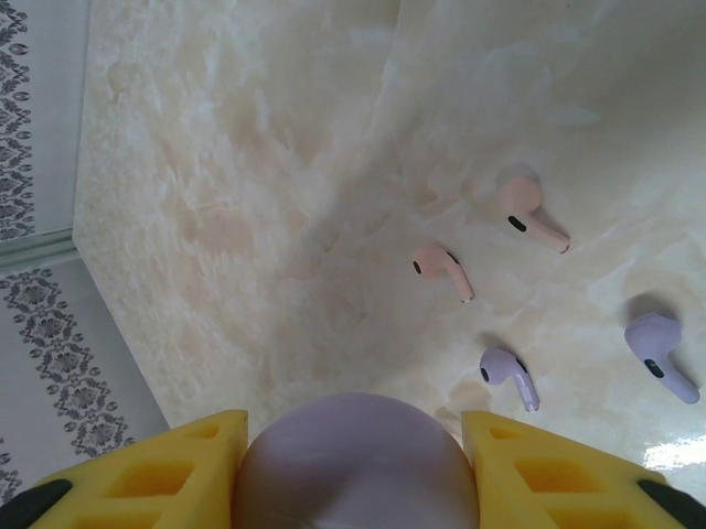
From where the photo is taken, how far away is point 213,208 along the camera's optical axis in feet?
1.10

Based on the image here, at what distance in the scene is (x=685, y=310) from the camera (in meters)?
0.14

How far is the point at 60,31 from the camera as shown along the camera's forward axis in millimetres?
418

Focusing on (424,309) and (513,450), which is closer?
(513,450)

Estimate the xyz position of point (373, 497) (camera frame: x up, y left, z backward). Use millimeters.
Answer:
(-38, -3, -73)

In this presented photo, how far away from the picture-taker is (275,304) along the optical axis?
0.32 metres

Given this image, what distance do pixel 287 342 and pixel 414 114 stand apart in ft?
0.64

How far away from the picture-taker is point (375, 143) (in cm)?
20.9

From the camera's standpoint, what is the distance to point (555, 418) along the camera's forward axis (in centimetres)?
18.7

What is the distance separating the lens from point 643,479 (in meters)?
0.06

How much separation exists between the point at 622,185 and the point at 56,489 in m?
0.17

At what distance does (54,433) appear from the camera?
0.59 m

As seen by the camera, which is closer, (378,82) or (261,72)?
(378,82)

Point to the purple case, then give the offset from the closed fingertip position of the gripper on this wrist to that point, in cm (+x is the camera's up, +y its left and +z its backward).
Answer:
(353, 479), offset (-0.1, 0.1, 2.0)

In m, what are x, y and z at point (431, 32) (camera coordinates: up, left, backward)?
(0.095, -0.031, -0.172)

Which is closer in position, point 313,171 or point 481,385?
point 481,385

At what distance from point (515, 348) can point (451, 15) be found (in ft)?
0.46

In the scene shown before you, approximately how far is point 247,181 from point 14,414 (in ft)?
1.80
